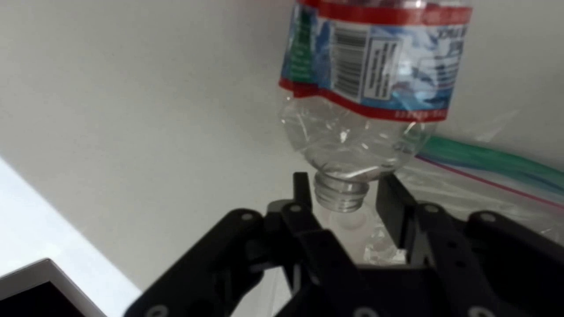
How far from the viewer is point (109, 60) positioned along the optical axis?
0.186 m

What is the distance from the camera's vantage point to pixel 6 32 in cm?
18.7

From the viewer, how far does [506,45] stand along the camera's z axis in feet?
0.521

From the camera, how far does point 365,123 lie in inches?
4.81

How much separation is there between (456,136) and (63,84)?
0.765 ft

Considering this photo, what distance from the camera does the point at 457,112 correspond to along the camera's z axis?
0.175 m

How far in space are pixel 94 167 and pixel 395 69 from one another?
0.203 m

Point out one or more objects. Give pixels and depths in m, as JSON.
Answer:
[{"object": "bottle", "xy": [374, 65], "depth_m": 0.110}]

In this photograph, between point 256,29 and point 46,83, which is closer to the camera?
point 256,29

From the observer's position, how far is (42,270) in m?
0.269

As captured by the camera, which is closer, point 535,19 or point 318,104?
point 318,104

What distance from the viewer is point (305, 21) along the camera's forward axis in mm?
120

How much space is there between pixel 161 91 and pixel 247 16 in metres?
0.068

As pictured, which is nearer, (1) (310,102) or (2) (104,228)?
(1) (310,102)

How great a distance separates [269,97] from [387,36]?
3.59 inches

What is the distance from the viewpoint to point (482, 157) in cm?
17.1

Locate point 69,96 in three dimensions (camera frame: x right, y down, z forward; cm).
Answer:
(-13.2, -3.9, 19.9)

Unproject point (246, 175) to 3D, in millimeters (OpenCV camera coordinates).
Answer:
(-24, 10, 209)
